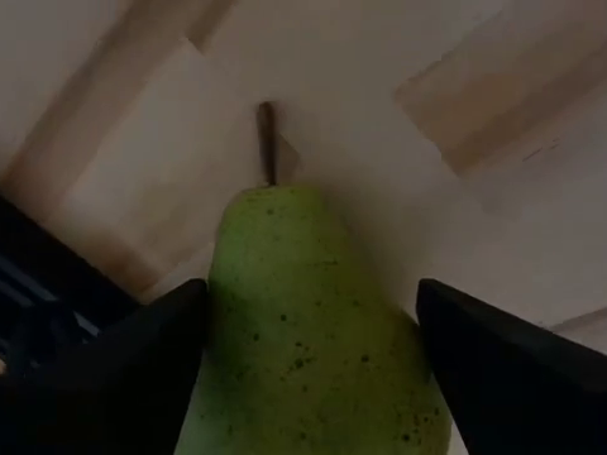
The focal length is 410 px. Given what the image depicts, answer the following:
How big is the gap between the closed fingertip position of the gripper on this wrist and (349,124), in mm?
49

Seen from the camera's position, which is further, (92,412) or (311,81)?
(311,81)

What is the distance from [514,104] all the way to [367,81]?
3.6 centimetres

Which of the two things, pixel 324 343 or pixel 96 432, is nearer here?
pixel 96 432

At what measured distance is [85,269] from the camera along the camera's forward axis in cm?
16.2

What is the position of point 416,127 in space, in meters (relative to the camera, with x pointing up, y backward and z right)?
(0.026, -0.109, 0.029)

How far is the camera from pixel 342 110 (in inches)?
4.31

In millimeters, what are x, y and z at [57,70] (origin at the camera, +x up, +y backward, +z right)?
(46, -116, -73)

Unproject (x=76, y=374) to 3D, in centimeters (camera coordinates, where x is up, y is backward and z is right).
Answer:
(-2.1, -5.7, -3.3)

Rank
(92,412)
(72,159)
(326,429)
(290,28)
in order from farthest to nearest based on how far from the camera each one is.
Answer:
1. (72,159)
2. (290,28)
3. (326,429)
4. (92,412)

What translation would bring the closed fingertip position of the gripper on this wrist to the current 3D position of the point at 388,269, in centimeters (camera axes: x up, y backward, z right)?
(0.6, -2.8, 2.4)

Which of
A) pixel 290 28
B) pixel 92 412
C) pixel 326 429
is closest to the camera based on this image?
pixel 92 412

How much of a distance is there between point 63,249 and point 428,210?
0.456 ft

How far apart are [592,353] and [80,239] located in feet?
0.533

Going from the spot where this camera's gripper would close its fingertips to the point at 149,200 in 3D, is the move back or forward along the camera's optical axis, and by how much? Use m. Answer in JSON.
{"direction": "forward", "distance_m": 0.029}

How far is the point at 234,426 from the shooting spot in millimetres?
83

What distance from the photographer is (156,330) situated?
7.3cm

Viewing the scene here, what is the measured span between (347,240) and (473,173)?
1.57 inches

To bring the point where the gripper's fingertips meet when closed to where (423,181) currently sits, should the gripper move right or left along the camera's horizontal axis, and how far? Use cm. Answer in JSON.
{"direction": "right", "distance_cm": 2.9}

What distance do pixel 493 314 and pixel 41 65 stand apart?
0.451ft

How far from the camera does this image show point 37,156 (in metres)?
0.136

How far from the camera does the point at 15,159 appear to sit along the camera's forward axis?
139 mm

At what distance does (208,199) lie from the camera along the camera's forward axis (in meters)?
0.134

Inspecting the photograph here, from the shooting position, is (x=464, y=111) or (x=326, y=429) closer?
(x=326, y=429)

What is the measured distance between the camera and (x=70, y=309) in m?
0.158

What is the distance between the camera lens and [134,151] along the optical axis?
0.128m
